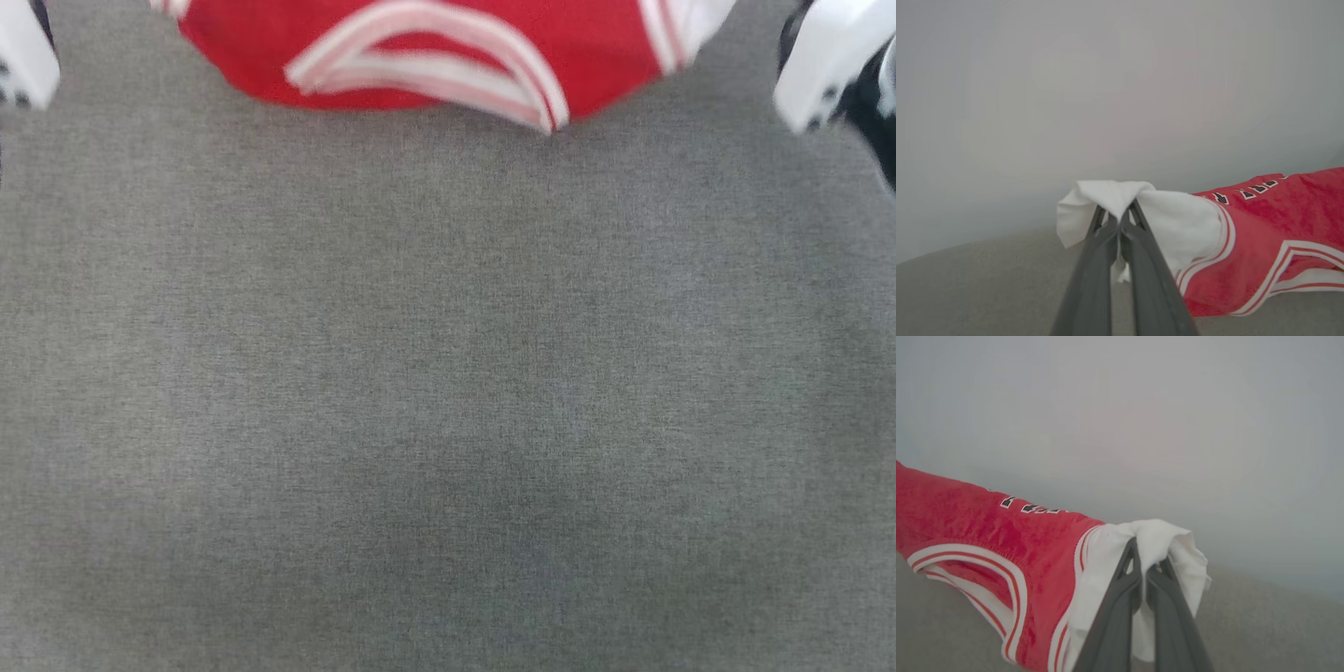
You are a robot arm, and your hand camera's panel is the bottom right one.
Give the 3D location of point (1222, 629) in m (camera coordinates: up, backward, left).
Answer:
(-0.135, -0.241, -0.110)

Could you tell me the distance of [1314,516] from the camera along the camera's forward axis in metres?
0.315

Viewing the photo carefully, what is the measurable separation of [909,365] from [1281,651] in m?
0.675

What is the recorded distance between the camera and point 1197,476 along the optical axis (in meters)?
0.343

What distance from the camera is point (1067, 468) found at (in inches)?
16.69

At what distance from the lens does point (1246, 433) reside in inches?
11.13

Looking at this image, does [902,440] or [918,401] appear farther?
[902,440]

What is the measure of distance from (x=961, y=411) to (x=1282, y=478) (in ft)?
1.754

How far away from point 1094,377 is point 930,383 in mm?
315

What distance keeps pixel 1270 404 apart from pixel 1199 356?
0.325 ft

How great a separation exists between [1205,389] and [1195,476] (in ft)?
0.401

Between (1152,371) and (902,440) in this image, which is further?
(902,440)

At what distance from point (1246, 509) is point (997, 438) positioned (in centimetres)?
44.7

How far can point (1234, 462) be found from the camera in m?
0.311

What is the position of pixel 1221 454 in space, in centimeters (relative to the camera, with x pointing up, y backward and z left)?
(6.9, -31.1, -14.0)

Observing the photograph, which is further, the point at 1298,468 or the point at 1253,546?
the point at 1253,546

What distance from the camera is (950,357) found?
367 mm

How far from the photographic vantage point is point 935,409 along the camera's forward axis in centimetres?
44.9

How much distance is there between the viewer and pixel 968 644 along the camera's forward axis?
0.793 feet

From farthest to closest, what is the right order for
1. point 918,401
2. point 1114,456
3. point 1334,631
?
1. point 918,401
2. point 1114,456
3. point 1334,631

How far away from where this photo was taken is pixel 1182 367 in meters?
0.266

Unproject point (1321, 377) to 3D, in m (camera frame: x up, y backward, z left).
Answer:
(0.134, -0.222, -0.213)

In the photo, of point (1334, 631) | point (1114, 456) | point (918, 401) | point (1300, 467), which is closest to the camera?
point (1334, 631)
